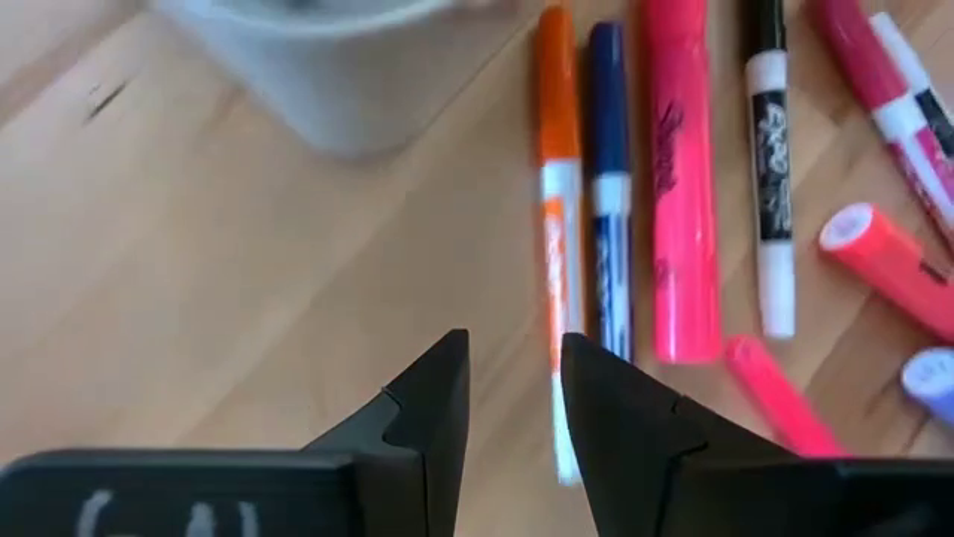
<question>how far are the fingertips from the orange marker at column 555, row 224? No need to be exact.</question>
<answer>4 cm</answer>
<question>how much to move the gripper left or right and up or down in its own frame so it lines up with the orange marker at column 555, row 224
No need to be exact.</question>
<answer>1 cm right, then 2 cm up</answer>
